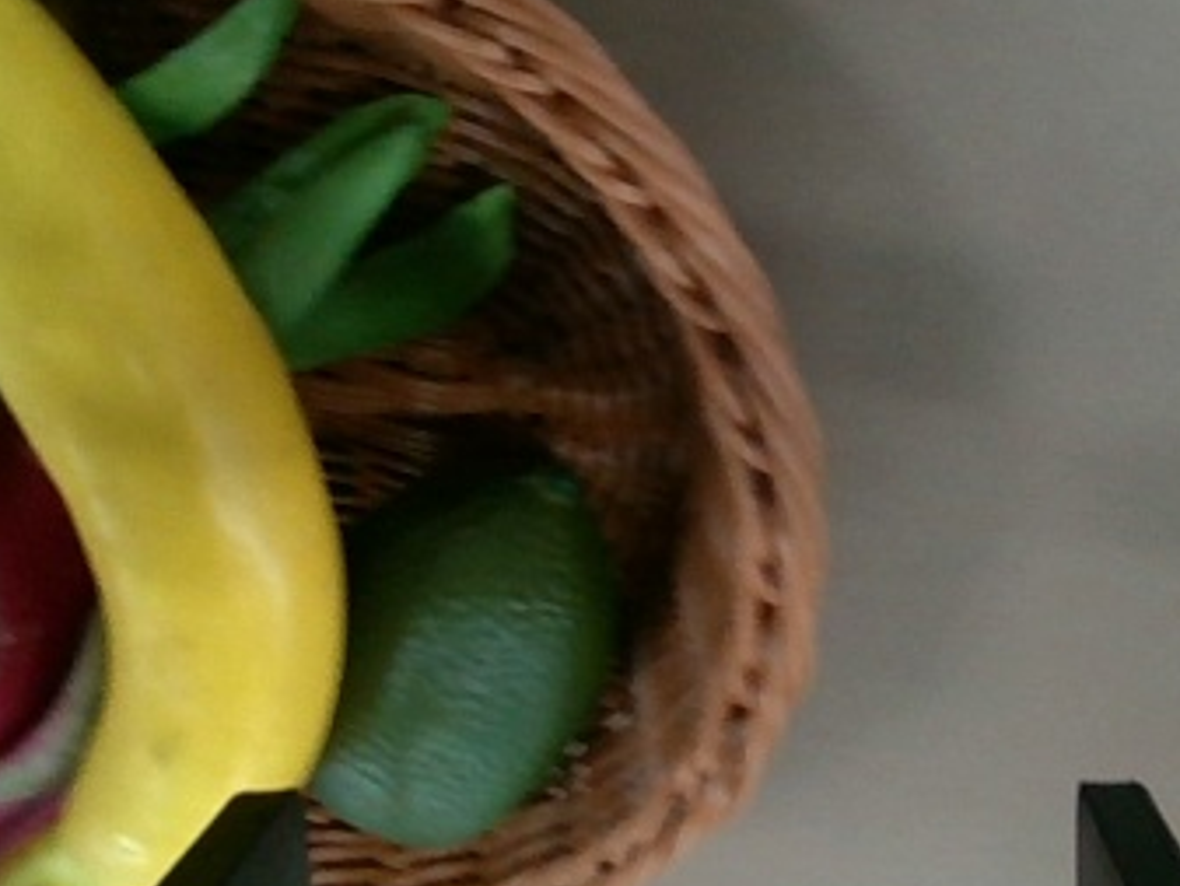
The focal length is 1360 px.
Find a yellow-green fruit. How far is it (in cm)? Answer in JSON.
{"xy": [481, 579], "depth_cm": 25.8}
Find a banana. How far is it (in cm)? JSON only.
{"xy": [99, 306], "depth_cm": 21.0}
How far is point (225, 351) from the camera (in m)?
0.220
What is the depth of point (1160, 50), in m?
0.263
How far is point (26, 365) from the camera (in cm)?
21.1
